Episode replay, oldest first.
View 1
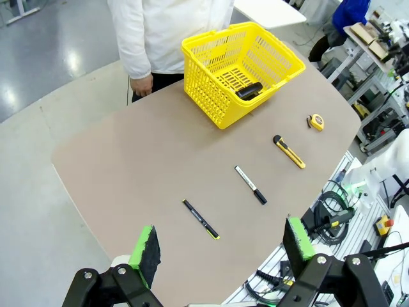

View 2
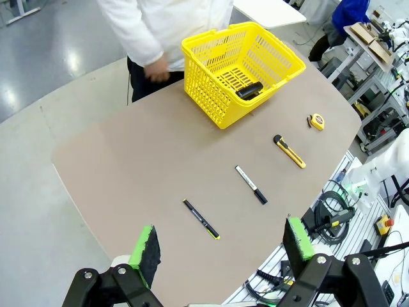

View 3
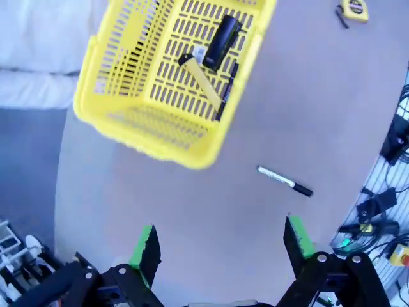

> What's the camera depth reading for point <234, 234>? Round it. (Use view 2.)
59 centimetres
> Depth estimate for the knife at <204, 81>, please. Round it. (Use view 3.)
46 centimetres
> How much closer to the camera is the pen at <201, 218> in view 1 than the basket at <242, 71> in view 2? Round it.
26 centimetres
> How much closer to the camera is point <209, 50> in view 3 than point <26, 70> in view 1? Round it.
112 centimetres
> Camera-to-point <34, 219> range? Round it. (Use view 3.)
203 centimetres
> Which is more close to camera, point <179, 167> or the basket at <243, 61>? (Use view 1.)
Point <179, 167>
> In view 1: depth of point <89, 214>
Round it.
51 centimetres
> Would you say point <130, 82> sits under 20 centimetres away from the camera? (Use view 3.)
No
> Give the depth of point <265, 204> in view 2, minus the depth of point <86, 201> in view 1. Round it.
13 centimetres
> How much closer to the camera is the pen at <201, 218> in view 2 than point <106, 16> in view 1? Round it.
146 centimetres
